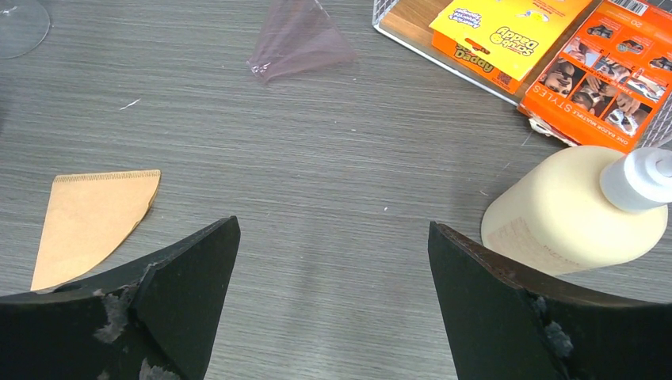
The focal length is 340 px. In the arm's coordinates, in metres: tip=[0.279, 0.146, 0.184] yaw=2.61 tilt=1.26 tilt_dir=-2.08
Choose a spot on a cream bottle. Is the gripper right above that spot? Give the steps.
Cream bottle: pixel (577, 219)
Spot straight below the gripper: (350, 280)
Error right in the image ≈ 0.141 m
Error up in the image ≈ 0.019 m
Image right, in the arm's axes = (cos(yaw), sin(yaw)) = (cos(2.61), sin(2.61)) = (-0.862, 0.507)
Image up, in the arm's axes = (-sin(yaw), cos(yaw)) = (-0.507, -0.862)
Move = error right × image right + error up × image up = 0.141 × (-0.862, 0.507) + 0.019 × (-0.507, -0.862) = (-0.131, 0.055) m
Target = tip + move = (0.279, 0.146) + (-0.131, 0.055) = (0.148, 0.201) m
Length of the move = √((-0.131)² + 0.055²) = 0.142 m
Lined up (within 0.02 m)? 0.142 ≥ 0.02, so no
